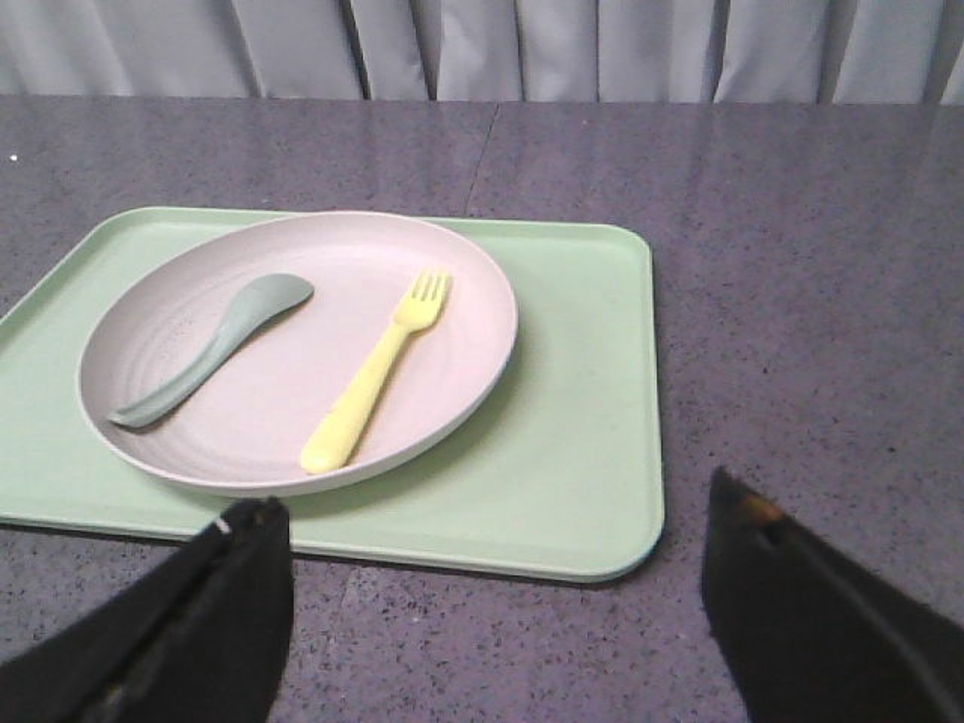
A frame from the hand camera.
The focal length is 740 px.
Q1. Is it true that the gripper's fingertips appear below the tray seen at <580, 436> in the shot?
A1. Yes.

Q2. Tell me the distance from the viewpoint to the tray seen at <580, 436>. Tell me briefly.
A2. It's 0.357 meters away.

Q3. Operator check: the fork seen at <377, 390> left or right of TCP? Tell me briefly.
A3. It's left for the fork seen at <377, 390>.

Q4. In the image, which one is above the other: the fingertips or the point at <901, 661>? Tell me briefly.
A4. The fingertips appear above the point at <901, 661> in the image.

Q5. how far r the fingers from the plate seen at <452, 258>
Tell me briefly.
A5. Around 0.339 meters to the plate seen at <452, 258>.

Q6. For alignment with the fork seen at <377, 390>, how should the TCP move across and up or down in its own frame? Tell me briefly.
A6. Shift 0.056 meters left and 0.084 meters down.

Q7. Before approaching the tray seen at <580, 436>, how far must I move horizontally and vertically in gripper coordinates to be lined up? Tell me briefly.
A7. It's 0.045 meters right and 0.096 meters down.

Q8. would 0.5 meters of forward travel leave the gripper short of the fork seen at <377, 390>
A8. no

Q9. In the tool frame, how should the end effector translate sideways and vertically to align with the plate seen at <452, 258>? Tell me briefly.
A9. Shift 0.020 meters left and 0.037 meters down.

